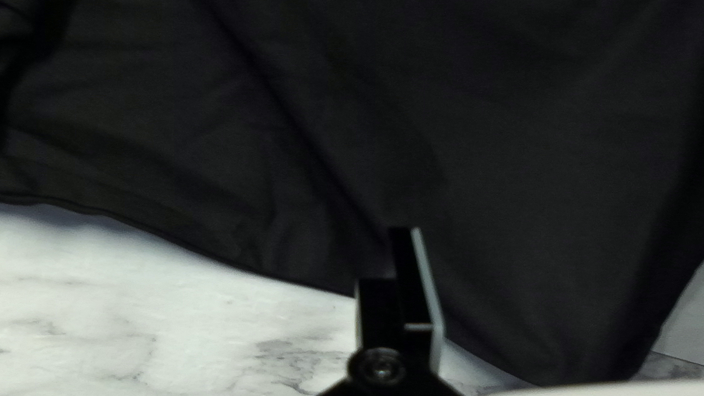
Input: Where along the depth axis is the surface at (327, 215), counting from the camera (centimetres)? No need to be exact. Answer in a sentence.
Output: The range from the camera to the surface at (327, 215) is 27 centimetres.
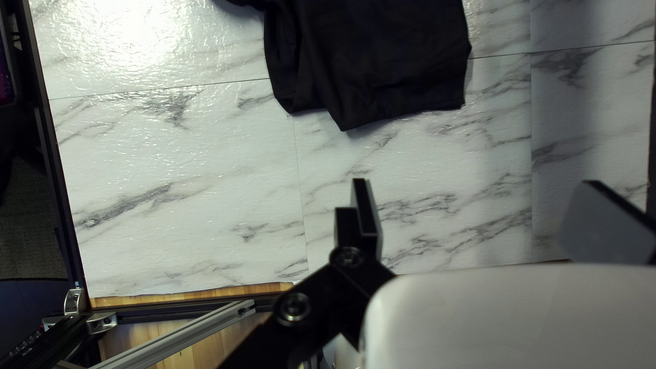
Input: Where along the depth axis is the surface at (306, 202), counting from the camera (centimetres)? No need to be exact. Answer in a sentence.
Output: The range from the camera to the surface at (306, 202) is 48 centimetres.
